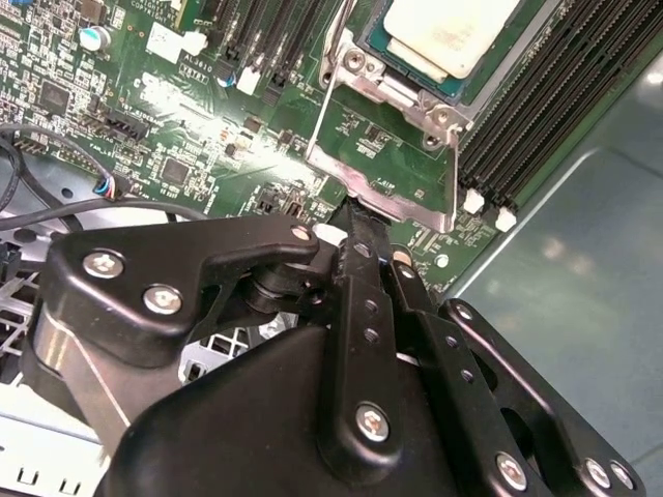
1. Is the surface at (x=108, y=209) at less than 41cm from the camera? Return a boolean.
true
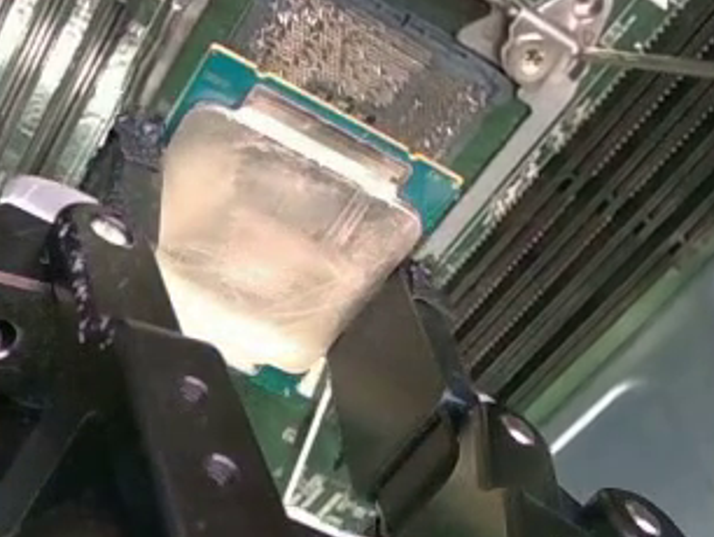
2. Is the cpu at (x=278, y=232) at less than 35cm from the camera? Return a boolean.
true
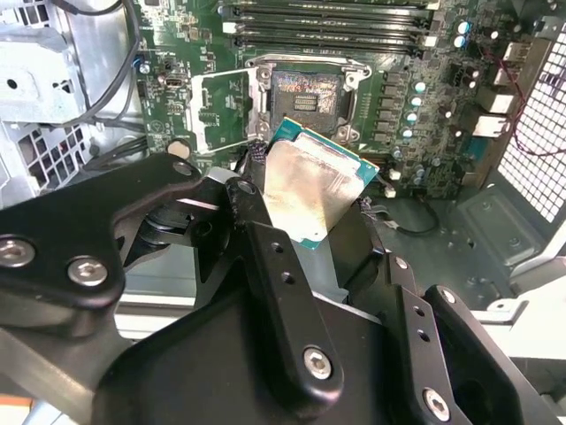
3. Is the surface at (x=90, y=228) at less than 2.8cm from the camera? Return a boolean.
false
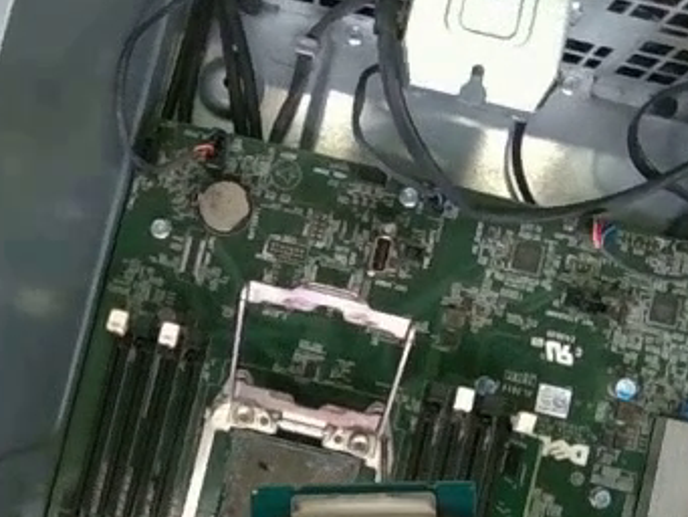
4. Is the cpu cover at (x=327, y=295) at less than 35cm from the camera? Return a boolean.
true
